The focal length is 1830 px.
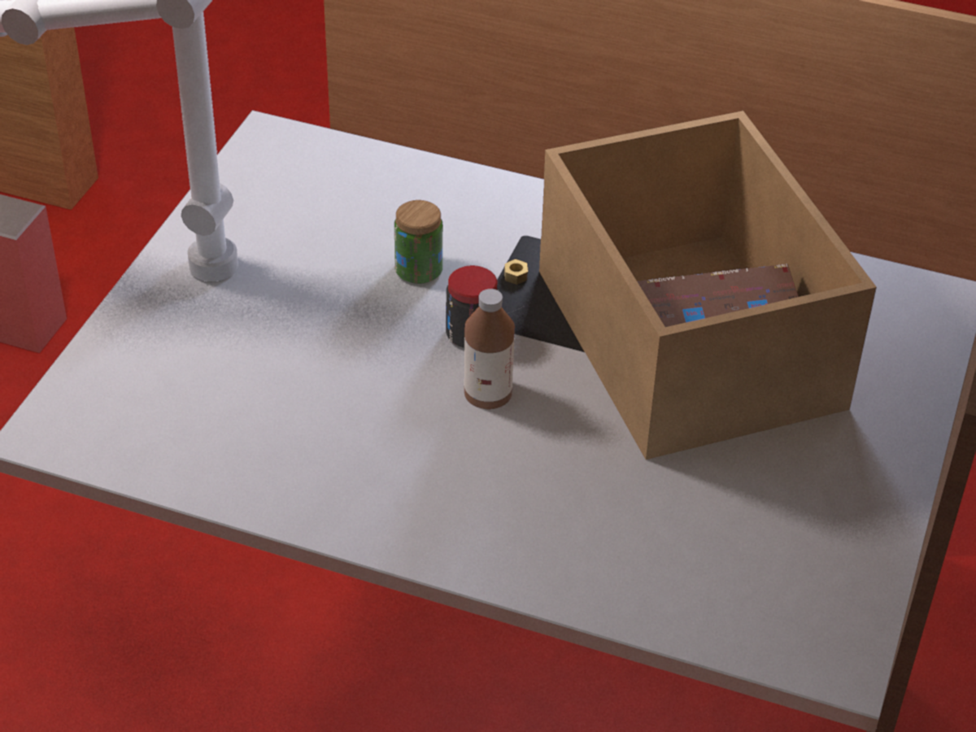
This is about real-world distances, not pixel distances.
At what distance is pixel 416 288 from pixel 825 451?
0.633 metres

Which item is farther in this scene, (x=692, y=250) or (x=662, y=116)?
(x=662, y=116)

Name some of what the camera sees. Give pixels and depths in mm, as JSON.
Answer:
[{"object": "jar", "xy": [418, 241], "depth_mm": 2586}, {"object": "nut", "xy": [516, 267], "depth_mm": 2665}]

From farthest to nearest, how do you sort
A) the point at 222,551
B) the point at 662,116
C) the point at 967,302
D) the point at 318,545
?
the point at 222,551 > the point at 662,116 > the point at 967,302 > the point at 318,545

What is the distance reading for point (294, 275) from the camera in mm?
2656

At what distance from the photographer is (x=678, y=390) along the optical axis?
2330 millimetres

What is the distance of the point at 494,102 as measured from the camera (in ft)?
10.405

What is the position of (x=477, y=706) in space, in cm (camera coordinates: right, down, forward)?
(-2.0, 60.7, 326.1)

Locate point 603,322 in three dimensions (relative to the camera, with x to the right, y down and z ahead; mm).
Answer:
(154, -58, 2445)

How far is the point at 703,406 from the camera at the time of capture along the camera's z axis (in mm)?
2367

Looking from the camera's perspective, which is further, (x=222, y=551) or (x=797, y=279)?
(x=222, y=551)

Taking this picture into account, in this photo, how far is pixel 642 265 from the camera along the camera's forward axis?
2682 mm

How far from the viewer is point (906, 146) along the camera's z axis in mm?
2940

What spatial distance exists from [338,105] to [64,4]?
981 mm

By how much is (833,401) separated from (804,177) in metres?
0.700

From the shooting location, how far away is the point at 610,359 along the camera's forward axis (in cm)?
244.9

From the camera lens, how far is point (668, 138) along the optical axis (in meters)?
2.566

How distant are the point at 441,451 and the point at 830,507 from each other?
20.05 inches
